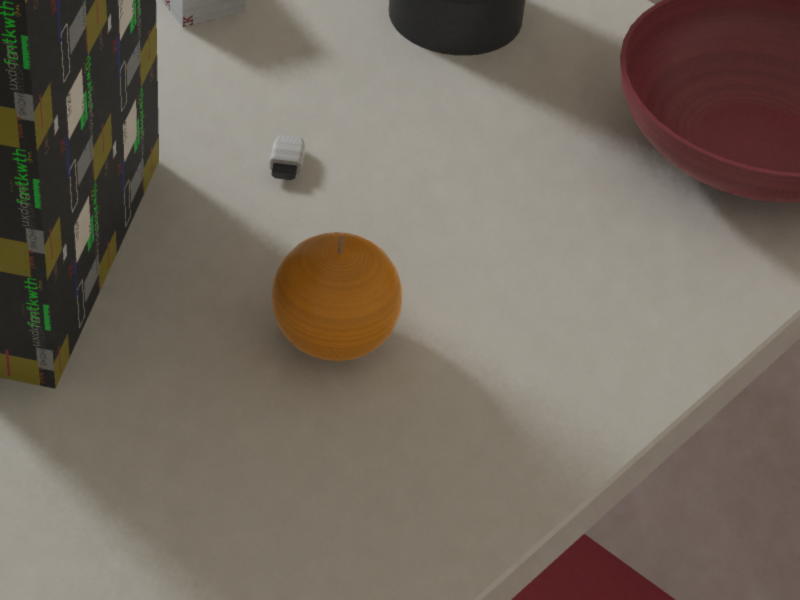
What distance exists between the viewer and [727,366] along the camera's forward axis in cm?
101.9

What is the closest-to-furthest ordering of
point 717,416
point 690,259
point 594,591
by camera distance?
point 690,259, point 717,416, point 594,591

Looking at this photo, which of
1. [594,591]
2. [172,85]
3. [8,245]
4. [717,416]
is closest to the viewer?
[8,245]

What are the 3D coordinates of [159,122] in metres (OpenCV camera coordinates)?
(-0.144, -0.107, 1.128)

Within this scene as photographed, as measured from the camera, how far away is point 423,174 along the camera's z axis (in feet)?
3.65

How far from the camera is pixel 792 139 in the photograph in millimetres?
1156

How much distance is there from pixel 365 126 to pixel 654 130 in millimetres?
178

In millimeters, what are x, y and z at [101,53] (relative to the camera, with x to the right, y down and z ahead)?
(-148, -122, 933)

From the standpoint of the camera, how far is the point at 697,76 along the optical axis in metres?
1.18

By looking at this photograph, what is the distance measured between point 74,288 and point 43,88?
0.492 feet

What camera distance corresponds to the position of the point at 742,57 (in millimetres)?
1192

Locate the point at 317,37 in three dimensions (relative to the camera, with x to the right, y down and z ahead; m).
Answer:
(-0.053, -0.168, 1.200)

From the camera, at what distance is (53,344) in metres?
0.95

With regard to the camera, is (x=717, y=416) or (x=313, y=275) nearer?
(x=313, y=275)

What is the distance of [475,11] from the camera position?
1.17m

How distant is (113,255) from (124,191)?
0.04 metres

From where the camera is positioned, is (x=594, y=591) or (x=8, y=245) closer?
(x=8, y=245)

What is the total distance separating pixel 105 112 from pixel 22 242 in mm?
97

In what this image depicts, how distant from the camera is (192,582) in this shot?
35.06 inches

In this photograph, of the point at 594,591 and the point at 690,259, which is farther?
the point at 594,591

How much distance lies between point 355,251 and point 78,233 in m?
0.14

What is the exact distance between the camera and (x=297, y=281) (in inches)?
37.91

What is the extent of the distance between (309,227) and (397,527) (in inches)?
8.65
